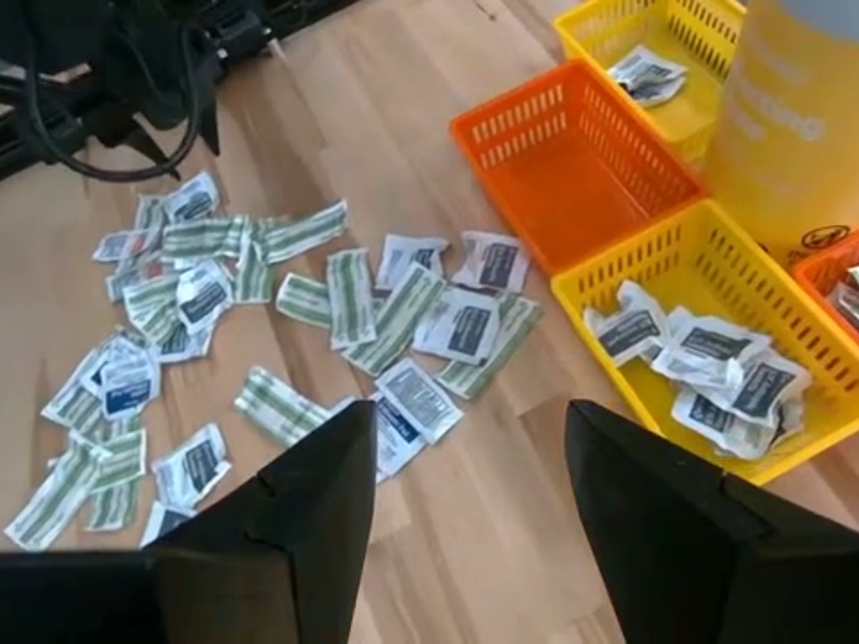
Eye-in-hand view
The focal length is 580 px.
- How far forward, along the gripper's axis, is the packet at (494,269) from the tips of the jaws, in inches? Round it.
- 12 inches.
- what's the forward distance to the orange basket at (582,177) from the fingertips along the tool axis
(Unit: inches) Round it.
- 14 inches.
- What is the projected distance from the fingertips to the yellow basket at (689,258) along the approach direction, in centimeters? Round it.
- 28 centimeters.
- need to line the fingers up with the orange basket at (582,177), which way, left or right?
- Right.
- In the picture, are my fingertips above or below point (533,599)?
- Above.
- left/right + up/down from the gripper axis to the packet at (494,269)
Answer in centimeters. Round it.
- Right by 4 centimeters / down by 6 centimeters.
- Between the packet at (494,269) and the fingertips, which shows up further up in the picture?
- The packet at (494,269).
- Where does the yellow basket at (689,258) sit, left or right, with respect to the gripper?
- Right.
